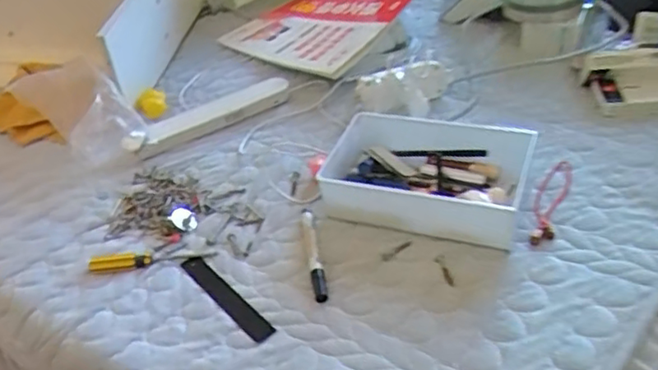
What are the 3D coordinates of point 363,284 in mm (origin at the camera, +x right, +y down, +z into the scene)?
(36, 101, 657)

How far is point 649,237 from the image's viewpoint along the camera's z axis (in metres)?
0.673

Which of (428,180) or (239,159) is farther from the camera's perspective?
(239,159)

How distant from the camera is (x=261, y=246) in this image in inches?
28.63

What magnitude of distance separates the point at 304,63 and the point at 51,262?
45.8cm

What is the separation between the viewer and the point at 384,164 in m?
0.790

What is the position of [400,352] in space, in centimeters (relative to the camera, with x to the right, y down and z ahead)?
(6.6, 15.5, 59.5)

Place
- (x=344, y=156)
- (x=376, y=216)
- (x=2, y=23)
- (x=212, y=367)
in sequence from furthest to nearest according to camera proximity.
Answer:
1. (x=2, y=23)
2. (x=344, y=156)
3. (x=376, y=216)
4. (x=212, y=367)

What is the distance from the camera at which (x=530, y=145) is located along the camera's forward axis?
2.406ft

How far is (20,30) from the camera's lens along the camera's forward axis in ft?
3.411

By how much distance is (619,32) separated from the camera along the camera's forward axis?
950 mm

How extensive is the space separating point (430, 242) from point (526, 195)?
13.4cm

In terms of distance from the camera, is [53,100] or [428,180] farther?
[53,100]

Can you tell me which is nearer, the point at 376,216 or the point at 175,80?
the point at 376,216

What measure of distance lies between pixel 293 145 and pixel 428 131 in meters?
0.185

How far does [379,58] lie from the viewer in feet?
3.134

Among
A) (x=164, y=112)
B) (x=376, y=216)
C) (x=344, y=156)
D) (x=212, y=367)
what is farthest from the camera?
(x=164, y=112)

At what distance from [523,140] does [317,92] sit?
1.026 ft

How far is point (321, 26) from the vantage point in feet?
3.494

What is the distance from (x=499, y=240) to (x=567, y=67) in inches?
14.04

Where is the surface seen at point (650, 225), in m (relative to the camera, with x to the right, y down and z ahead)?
(0.345, 0.044, 0.690)

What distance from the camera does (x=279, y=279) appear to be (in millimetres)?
685

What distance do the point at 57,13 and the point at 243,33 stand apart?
314mm
